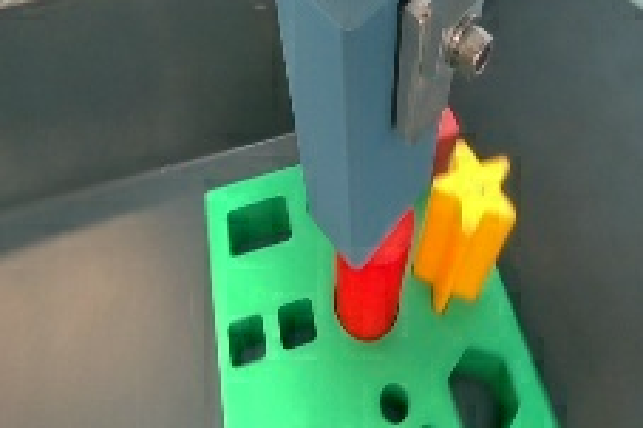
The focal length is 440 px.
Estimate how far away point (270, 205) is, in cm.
40.0
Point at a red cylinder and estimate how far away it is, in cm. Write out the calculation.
Position in the image: (369, 296)
Edges: (339, 266), (400, 277)
Size in the image = √((400 - 339)² + (277 - 266)²) = 62 px
Physical size ≈ 4.0 cm
Depth = focal length × physical size / size in the image = 440 × 4.0 / 62 = 28.4 cm
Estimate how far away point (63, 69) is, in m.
0.386
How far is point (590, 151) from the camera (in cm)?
37.3
